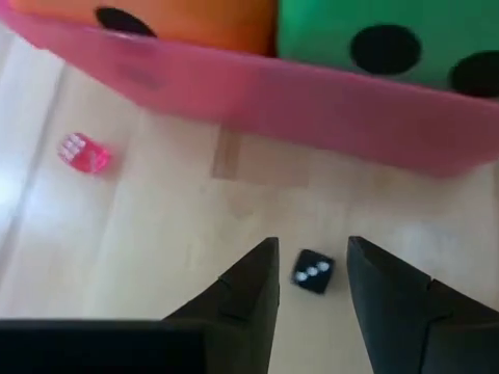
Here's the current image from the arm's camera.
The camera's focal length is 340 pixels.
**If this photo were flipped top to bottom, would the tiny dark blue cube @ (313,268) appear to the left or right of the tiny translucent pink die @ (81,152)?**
right

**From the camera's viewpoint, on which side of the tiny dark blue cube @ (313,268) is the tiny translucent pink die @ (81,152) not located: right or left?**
right

